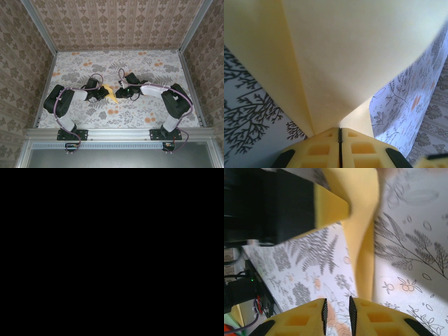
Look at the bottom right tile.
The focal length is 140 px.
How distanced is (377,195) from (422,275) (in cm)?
7.3

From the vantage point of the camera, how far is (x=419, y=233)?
9.9cm

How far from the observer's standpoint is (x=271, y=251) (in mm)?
296

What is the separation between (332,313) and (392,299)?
9.0 centimetres

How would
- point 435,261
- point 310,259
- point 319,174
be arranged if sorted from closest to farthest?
point 435,261
point 319,174
point 310,259

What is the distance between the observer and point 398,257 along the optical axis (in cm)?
11.2

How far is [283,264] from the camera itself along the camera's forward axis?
0.863ft

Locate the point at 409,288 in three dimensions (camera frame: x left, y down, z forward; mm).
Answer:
(-59, 29, 109)

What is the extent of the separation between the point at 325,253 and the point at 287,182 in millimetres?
92

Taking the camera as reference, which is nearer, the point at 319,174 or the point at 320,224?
the point at 320,224

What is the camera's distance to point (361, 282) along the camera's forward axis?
0.445 ft

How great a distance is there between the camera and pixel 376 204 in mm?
118

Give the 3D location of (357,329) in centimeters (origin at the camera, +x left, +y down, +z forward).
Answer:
(-1.1, 3.9, 6.9)

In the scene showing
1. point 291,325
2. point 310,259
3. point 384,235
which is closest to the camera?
point 291,325

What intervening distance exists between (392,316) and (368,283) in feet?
0.22

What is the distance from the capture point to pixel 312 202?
0.357 feet

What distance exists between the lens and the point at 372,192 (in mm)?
117

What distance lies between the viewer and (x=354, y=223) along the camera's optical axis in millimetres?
135

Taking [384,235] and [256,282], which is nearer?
[384,235]

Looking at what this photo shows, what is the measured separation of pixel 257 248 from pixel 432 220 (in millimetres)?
388

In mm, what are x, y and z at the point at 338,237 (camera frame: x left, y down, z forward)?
(-2, -16, 155)

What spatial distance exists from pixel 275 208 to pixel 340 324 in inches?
6.02

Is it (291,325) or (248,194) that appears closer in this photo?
(291,325)
